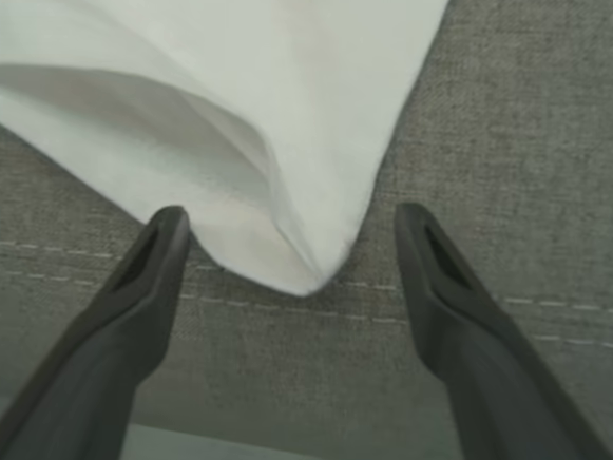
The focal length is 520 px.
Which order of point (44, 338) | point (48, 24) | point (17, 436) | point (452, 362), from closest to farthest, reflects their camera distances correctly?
point (17, 436), point (452, 362), point (48, 24), point (44, 338)

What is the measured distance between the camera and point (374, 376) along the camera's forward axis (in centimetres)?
12.8

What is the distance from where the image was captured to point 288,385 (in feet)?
0.434

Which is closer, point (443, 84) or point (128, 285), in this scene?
point (128, 285)

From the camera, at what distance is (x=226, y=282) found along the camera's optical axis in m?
0.122

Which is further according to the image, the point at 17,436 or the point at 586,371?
the point at 586,371

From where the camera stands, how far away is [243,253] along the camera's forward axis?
0.382 ft

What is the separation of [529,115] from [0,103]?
121 millimetres

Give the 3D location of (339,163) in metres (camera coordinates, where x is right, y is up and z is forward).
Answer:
(0.007, 0.015, 0.115)

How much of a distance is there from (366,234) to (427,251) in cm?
2.7

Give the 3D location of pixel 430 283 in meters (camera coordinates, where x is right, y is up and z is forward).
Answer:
(0.020, -0.008, 0.086)

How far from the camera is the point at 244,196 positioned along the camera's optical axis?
0.120m

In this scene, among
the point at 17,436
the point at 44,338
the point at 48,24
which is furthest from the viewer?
the point at 44,338

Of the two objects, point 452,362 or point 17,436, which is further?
point 452,362

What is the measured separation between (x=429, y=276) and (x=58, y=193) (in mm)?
90

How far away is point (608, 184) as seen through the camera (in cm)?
11.2

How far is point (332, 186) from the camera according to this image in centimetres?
11.4

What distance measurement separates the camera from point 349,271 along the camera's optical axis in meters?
0.119

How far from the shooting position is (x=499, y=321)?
3.10 inches

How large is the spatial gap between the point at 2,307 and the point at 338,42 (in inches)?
4.41

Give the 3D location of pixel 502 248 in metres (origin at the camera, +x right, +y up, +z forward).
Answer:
(0.042, -0.004, 0.115)
